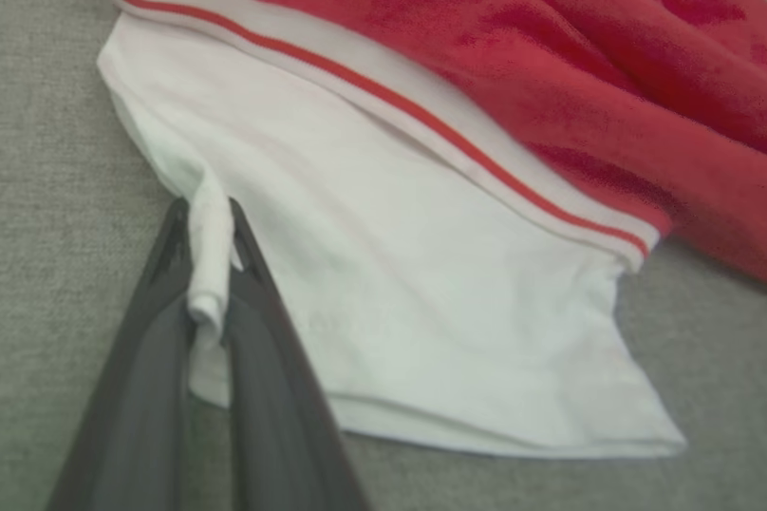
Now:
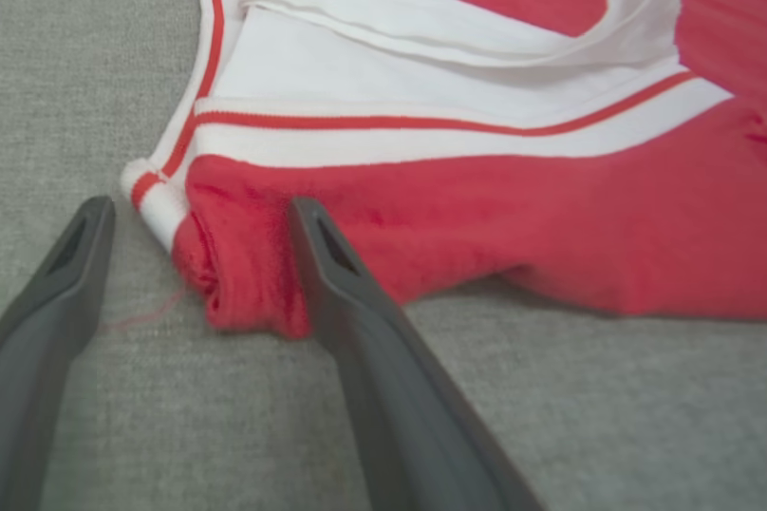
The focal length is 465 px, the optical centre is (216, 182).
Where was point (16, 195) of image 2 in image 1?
out of view
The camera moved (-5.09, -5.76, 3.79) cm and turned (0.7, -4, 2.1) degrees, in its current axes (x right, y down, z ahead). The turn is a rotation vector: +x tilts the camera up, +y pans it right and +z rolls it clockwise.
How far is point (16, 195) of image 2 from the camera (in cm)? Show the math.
Match in image 1: out of view, so can't triangulate
Depth: about 11.1 cm
